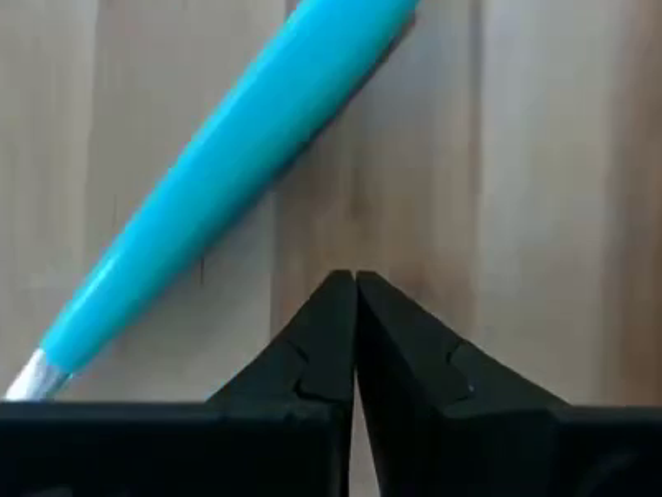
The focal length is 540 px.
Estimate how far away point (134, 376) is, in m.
0.118
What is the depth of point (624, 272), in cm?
11.1
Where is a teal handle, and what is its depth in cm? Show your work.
Position in the image: (297, 84)
Edge pixels: (199, 131), (266, 184)
Size in the image = √((266 - 199)² + (184 - 131)²) = 85 px
Actual size ≈ 1.7 cm
Distance from the camera = focal length · actual size / size in the image = 540 · 1.7 / 85 = 10.8 cm
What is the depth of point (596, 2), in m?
0.112
